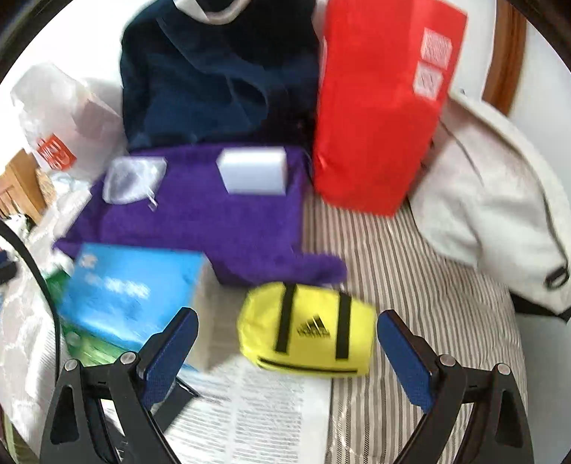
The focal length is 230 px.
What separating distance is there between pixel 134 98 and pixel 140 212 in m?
0.256

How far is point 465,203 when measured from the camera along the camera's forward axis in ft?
0.610

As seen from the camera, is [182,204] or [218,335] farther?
[182,204]

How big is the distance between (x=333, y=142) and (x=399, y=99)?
3.33 inches

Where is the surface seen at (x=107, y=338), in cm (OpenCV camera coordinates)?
(-15.1, 8.6, 13.4)

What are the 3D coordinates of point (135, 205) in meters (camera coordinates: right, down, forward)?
(-0.228, -0.044, 0.295)

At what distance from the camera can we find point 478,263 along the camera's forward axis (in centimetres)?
21.5

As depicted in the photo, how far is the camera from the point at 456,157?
20.2 centimetres

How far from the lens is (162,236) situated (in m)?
0.257

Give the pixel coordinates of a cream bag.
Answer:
[495, 202]

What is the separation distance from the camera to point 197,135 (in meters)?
0.337

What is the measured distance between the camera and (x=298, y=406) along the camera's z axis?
0.146 metres

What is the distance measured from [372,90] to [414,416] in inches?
11.81

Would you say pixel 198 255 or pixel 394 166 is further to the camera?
pixel 394 166

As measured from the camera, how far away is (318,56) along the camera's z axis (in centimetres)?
27.7

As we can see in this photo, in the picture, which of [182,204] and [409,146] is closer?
[409,146]

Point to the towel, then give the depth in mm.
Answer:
[216,221], 271 mm

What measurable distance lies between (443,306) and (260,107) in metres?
0.359

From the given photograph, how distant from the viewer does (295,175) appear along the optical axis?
28.3 centimetres
